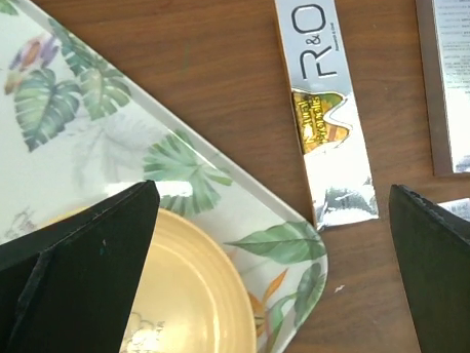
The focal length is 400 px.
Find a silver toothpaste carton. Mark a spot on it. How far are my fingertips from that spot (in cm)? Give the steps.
Where the fingertips would meet: pixel (271, 193), depth ≈ 14.8 cm
Silver toothpaste carton: pixel (331, 140), depth ≈ 29.3 cm
Forward = object depth - fingertip depth = 29.3 - 14.8 = 14.5 cm
Right of the fingertips ≈ 3.6 cm
Down from the fingertips ≈ -1.5 cm
Straight-line distance = √(forward² + right² + down²) = √(14.5² + 3.6² + (-1.5)²) = 15.0 cm
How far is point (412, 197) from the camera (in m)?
0.125
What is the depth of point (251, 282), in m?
0.306
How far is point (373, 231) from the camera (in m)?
0.319
